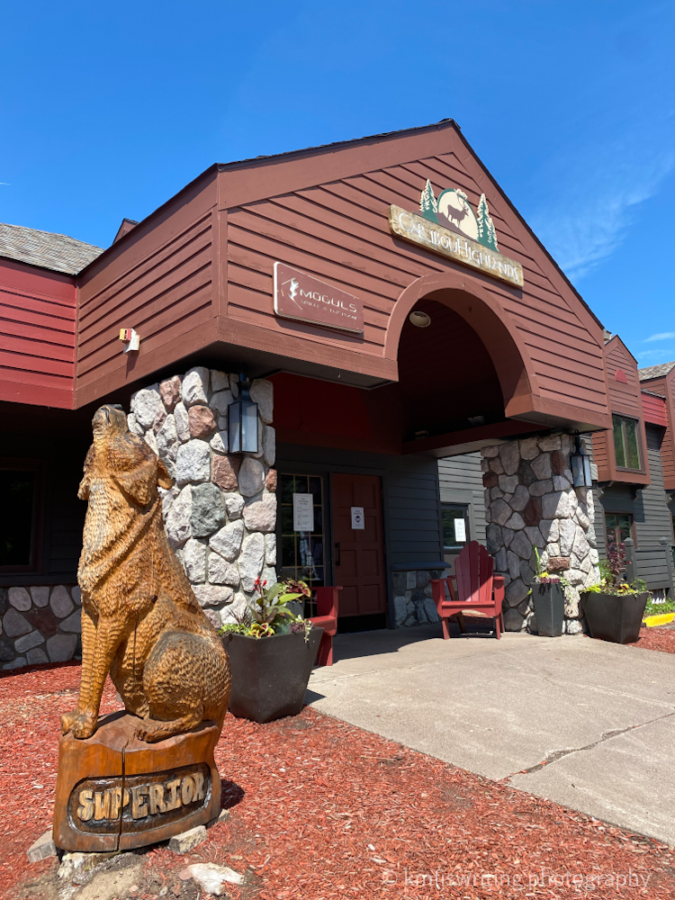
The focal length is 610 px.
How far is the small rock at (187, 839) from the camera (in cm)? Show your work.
Edges: (168, 848), (207, 833)
Real size ≈ 16.5 cm
Size in the image = √((207 - 168)² + (848 - 833)²) = 42 px
Distance = focal length · real size / size in the image = 610 · 16.5 / 42 = 239.6 cm
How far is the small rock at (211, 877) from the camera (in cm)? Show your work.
Edges: (187, 867), (242, 884)
Real size ≈ 21.2 cm
Size in the image = √((242 - 187)² + (884 - 867)²) = 58 px
Distance = focal length · real size / size in the image = 610 · 21.2 / 58 = 223.0 cm
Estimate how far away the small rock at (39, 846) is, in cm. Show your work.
Edges: (26, 852), (54, 842)
Real size ≈ 11.7 cm
Size in the image = √((54 - 26)² + (852 - 842)²) = 30 px
Distance = focal length · real size / size in the image = 610 · 11.7 / 30 = 237.9 cm
